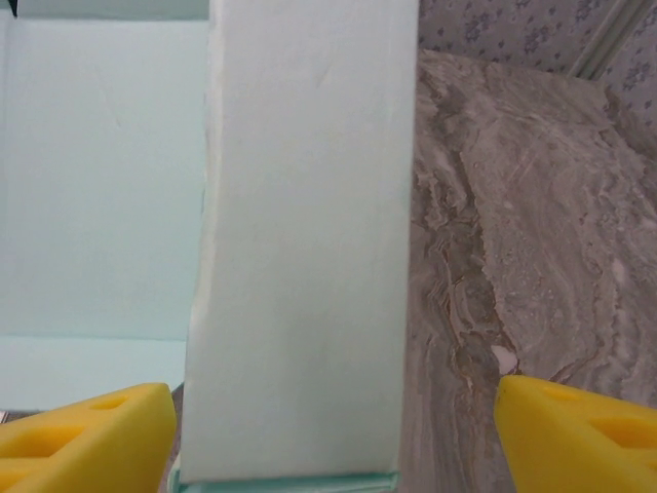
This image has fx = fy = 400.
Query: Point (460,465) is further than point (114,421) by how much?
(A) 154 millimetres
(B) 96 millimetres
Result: A
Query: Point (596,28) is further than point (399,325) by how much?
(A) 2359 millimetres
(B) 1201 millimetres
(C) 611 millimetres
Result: C
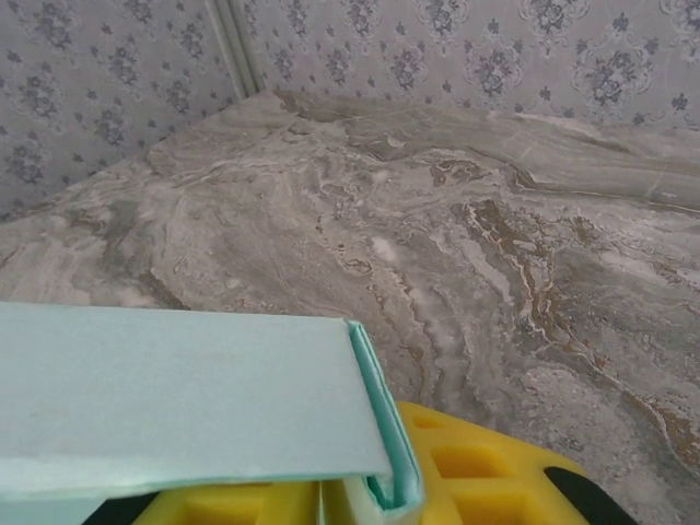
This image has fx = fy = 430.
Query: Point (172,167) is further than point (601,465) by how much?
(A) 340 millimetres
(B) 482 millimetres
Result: A
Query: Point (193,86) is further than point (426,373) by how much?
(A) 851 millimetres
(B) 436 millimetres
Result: B
